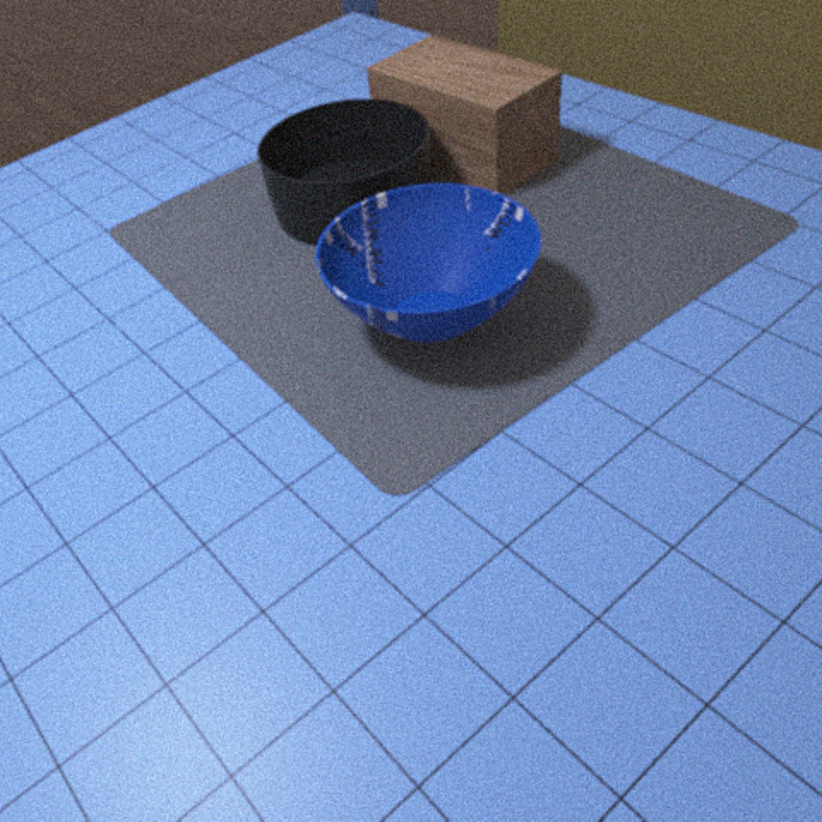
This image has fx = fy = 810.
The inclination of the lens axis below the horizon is 45°.
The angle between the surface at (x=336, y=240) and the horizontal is 68°.
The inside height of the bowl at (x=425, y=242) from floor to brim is 5 centimeters.
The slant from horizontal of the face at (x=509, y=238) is 58°.
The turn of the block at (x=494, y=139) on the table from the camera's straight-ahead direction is 40°.
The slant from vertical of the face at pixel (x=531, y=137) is 0°.
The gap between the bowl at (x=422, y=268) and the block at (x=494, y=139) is 7 centimeters.
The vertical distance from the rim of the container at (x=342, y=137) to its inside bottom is 4 centimeters.
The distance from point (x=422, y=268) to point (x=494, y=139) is 11 centimeters.
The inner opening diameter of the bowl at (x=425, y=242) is 12 centimeters.
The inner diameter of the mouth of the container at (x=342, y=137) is 11 centimeters.
